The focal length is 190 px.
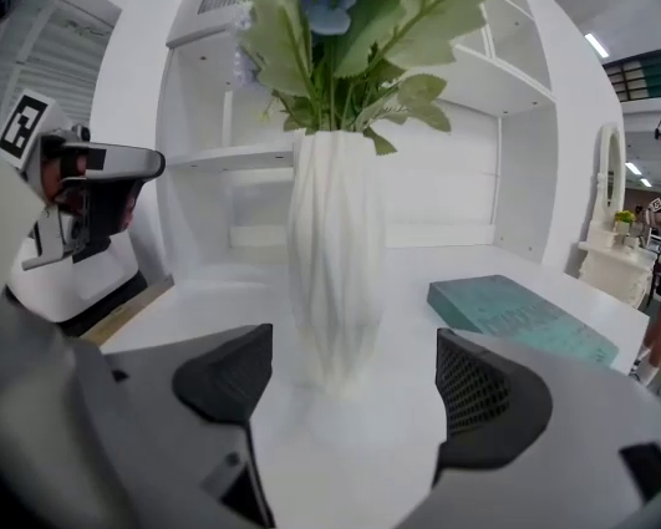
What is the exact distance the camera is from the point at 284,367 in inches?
7.92

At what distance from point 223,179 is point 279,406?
0.572 m

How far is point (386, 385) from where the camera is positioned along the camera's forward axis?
0.570ft

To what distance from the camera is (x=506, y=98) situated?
0.940ft

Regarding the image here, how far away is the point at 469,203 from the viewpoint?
56.0cm

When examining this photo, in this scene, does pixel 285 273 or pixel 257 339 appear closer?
pixel 257 339

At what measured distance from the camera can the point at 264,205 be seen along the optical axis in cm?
57.3

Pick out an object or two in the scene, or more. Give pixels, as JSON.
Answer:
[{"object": "white ribbed vase", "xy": [332, 258]}, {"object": "teal book", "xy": [529, 318]}]

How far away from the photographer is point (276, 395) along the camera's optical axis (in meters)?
0.169

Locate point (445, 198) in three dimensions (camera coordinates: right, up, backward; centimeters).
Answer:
(39.8, 22.6, -55.8)

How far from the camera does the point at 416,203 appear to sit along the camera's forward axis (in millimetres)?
568

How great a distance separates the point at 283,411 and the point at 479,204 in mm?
814

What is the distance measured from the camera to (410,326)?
0.827ft

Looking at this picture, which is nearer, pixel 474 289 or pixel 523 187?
pixel 474 289

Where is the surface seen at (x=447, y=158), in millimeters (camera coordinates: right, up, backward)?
(394, 357, -505)

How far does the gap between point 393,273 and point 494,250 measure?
1.501ft

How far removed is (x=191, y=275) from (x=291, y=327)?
1.012 feet

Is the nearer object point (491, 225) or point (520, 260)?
point (520, 260)
